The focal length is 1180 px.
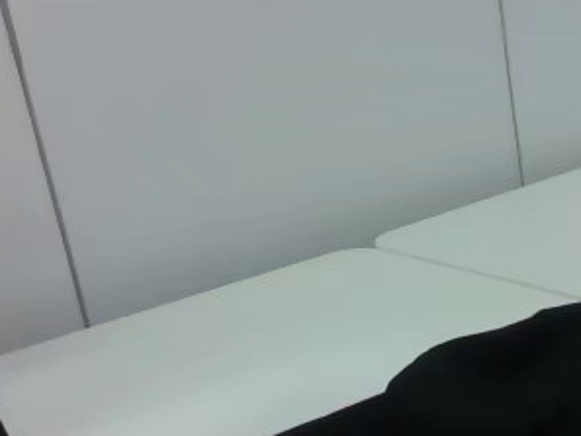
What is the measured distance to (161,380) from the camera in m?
0.710

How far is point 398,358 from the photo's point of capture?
0.668m

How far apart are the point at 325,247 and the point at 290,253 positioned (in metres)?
0.032

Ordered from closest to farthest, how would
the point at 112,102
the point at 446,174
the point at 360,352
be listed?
the point at 360,352, the point at 112,102, the point at 446,174

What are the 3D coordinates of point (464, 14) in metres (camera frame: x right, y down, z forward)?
(0.146, -0.171, 1.000)

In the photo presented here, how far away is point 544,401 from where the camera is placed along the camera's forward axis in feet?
1.819

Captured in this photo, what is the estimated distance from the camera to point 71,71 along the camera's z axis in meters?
0.876

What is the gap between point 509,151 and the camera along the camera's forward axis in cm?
103.9

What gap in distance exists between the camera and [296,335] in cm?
74.3

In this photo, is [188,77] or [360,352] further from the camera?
[188,77]

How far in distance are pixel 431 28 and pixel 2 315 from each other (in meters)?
0.412

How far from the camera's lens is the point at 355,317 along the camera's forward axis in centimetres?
75.5

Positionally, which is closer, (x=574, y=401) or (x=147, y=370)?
(x=574, y=401)

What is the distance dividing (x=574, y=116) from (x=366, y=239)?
9.11 inches

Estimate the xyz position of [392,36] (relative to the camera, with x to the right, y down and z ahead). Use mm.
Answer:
(83, -149, 975)

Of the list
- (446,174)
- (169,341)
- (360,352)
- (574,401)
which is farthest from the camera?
(446,174)

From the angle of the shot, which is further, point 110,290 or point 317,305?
point 110,290

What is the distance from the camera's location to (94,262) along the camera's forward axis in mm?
900

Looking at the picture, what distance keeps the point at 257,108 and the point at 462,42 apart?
0.637 feet

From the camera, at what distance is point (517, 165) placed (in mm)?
1044

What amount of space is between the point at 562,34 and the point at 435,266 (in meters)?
0.316

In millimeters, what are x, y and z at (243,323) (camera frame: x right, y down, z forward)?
(-31, 70, 787)

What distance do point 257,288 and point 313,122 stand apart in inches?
6.38
